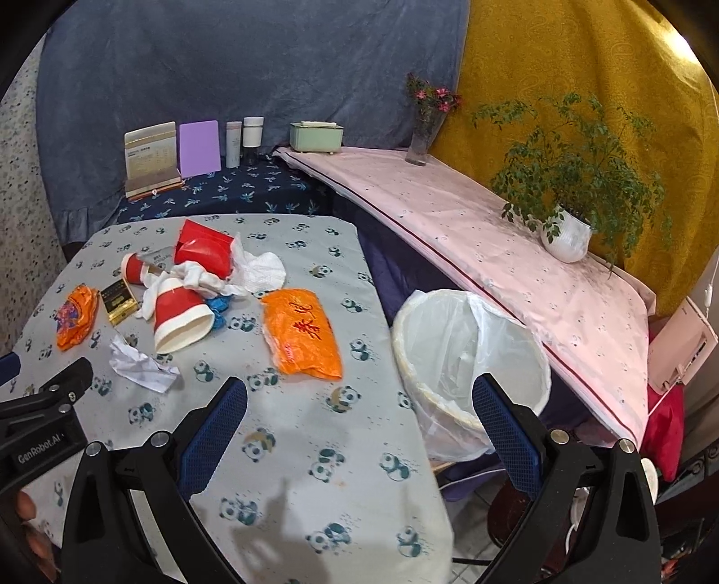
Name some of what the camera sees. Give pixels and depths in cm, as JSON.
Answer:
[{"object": "potted plant", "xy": [566, 189], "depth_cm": 59.3}, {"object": "pink-covered ledge", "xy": [494, 234], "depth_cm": 64.7}, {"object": "white-lined bin", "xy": [467, 359], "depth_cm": 48.1}, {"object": "crumpled paper", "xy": [139, 366], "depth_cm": 22.4}, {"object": "orange wrapper", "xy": [301, 337], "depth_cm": 30.0}]

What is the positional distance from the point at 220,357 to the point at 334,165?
0.743 meters

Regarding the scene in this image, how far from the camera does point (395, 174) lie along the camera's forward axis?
0.889m

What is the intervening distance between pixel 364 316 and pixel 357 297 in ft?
0.131

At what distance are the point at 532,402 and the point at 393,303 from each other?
60.5cm

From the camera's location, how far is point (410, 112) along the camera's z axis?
3.608 ft

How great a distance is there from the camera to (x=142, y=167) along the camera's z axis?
0.676 m

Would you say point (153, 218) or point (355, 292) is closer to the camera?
point (355, 292)

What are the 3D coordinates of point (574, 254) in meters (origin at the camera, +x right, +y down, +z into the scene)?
(0.589, -0.131, 0.598)

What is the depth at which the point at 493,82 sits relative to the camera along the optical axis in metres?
0.741

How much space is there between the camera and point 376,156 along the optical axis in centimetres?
107.2

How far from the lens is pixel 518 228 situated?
73.7cm

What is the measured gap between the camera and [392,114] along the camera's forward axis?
42.76 inches

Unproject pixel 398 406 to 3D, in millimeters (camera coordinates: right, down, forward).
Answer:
(40, 113, 287)

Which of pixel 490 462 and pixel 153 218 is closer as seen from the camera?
pixel 153 218

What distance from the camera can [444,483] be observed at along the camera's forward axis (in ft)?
2.584

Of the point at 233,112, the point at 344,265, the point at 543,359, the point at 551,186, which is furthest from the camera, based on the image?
the point at 233,112

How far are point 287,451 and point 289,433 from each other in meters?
0.019
